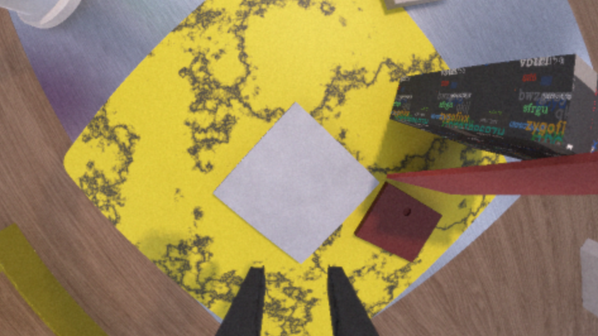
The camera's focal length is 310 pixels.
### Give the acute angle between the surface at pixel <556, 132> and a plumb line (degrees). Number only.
1

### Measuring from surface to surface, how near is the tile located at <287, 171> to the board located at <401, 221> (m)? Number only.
0.01

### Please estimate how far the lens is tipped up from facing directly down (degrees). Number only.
14

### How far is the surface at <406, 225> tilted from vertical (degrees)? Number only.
90

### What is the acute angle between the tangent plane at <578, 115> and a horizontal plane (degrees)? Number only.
0

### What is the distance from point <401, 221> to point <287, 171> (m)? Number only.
0.12

